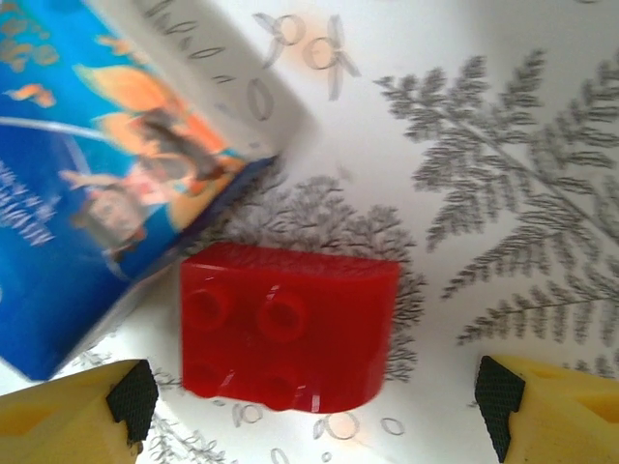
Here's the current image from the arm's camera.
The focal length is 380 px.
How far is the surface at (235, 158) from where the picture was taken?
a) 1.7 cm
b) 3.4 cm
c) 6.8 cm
c
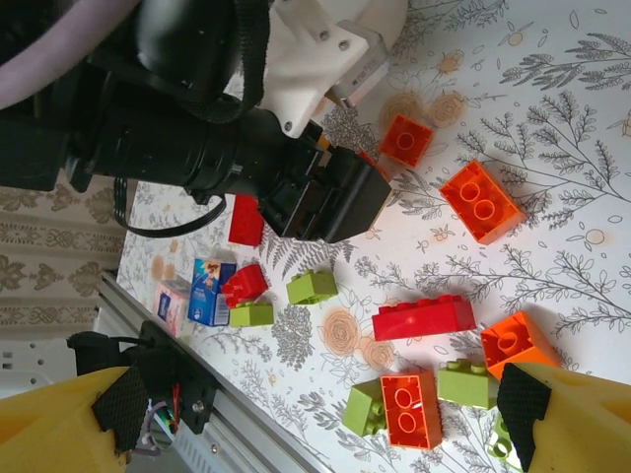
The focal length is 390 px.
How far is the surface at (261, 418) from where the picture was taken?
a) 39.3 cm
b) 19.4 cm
a
